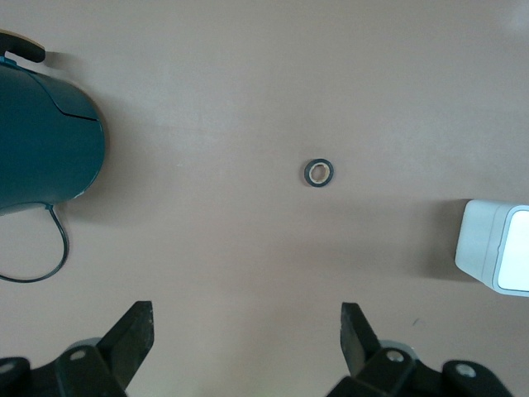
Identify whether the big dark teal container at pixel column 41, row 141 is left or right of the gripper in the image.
Should be left.
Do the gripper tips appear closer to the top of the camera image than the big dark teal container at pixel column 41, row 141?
No.
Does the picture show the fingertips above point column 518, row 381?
Yes.
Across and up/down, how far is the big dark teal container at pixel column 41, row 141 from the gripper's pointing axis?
The gripper should go 29.4 centimetres left and 12.1 centimetres up.
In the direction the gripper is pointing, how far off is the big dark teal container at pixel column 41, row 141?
I'd say 27.5 centimetres.
